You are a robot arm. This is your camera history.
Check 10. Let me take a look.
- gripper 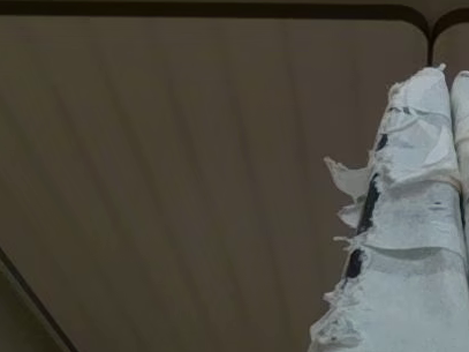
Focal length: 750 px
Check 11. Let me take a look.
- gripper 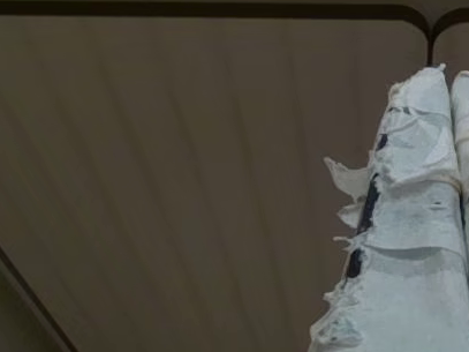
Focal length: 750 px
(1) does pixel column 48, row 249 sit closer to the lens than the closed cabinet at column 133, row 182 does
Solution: No.
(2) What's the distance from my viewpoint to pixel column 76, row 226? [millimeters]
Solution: Roughly 744 mm.
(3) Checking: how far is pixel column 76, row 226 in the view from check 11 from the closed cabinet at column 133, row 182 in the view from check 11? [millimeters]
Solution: Roughly 104 mm.
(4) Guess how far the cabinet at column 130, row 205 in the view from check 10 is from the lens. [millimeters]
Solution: Roughly 700 mm.
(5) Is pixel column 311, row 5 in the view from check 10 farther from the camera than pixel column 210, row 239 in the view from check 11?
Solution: No.
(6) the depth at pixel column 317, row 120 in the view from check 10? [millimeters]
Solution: Roughly 566 mm.
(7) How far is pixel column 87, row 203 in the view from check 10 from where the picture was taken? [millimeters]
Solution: Roughly 711 mm.
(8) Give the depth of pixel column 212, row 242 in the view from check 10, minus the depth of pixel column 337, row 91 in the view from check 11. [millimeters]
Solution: 192 mm.
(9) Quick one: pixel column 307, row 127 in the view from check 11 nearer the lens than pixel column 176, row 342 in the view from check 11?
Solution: Yes.
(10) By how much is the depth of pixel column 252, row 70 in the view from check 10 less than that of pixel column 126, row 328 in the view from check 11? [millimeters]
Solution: 375 mm.
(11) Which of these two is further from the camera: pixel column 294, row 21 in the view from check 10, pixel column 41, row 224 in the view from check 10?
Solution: Pixel column 41, row 224 in the view from check 10.
